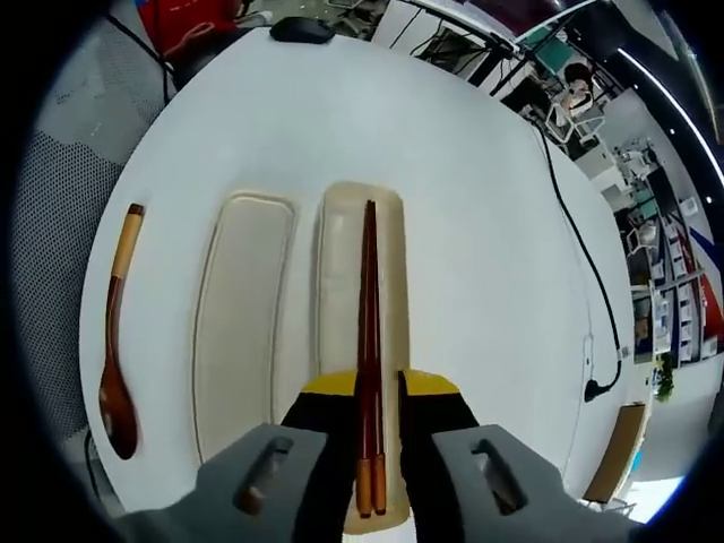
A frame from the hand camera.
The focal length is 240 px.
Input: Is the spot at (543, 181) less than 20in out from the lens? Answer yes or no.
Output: Yes
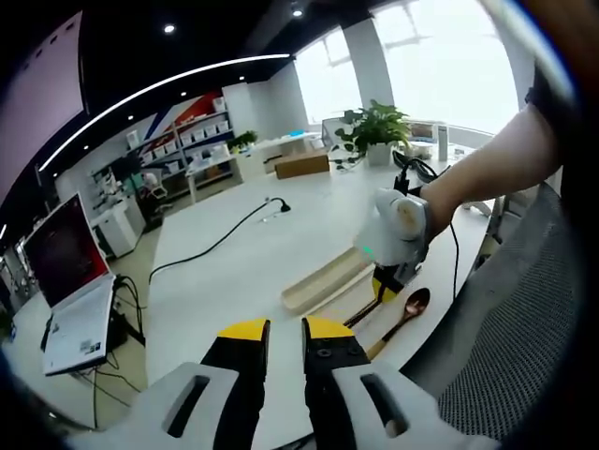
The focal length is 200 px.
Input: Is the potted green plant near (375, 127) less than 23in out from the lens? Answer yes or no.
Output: No
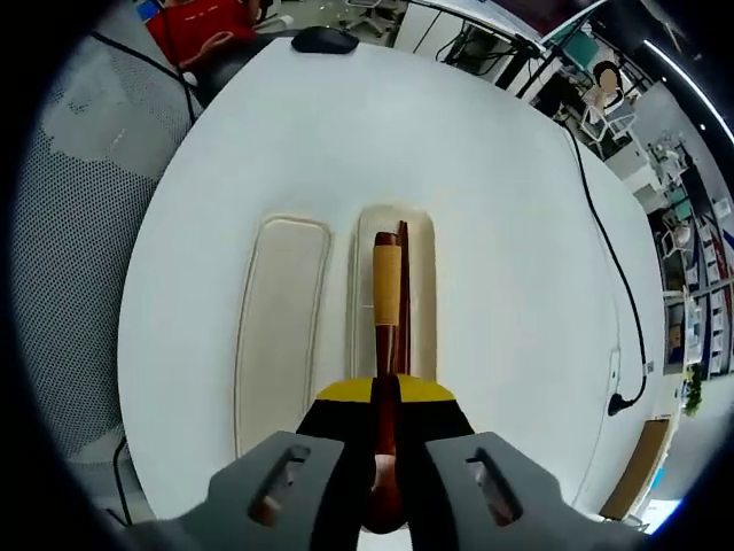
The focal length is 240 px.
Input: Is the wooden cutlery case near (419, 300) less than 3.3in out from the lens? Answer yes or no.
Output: No
